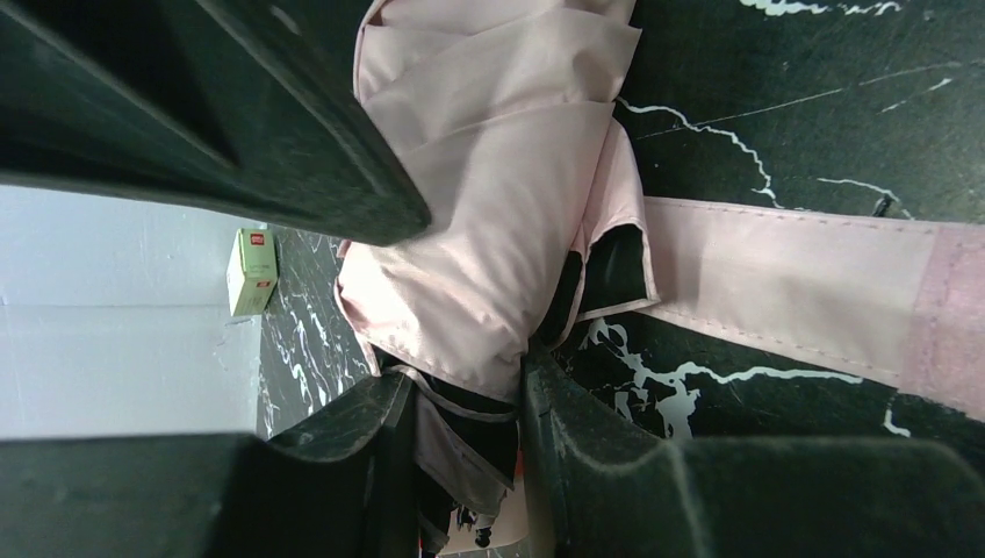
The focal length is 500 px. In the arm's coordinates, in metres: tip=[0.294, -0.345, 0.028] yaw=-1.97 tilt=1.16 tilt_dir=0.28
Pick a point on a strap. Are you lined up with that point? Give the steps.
Strap: at (790, 279)
Where the gripper would land, going straight down: (537, 335)
Offset right in the picture ≈ 0.076 m
Offset up in the picture ≈ 0.022 m
Picture right, in the arm's axes = (cos(yaw), sin(yaw)) = (cos(-1.97), sin(-1.97)) = (-0.389, -0.921)
Picture up, in the arm's axes = (-sin(yaw), cos(yaw)) = (0.921, -0.389)
Move = offset right × picture right + offset up × picture up = 0.076 × (-0.389, -0.921) + 0.022 × (0.921, -0.389) = (-0.009, -0.079) m
Target = tip + move = (0.294, -0.345) + (-0.009, -0.079) = (0.285, -0.424) m
Length of the move = √((-0.009)² + (-0.079)²) = 0.080 m
Lined up (within 0.02 m)? 0.080 ≥ 0.02, so no
